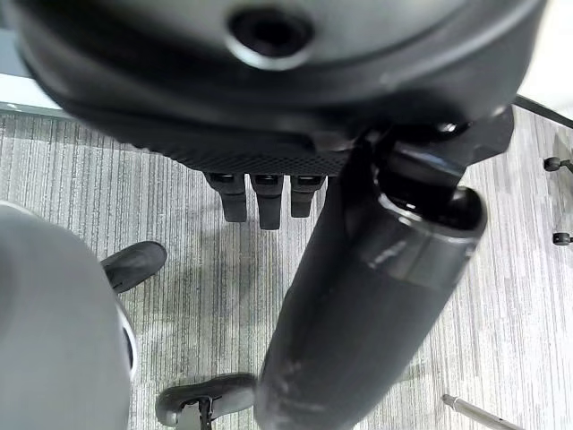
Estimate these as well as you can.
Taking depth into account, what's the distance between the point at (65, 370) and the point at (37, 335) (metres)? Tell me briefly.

As the crow flies, the point at (65, 370) to the point at (37, 335) is 0.026 m.

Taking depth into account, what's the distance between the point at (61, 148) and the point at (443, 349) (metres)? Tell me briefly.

As the crow flies, the point at (61, 148) to the point at (443, 349) is 0.974 m.

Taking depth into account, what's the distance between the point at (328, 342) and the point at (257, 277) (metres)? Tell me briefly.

As the crow flies, the point at (328, 342) to the point at (257, 277) is 0.523 m.

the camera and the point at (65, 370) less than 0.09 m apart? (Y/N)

N.

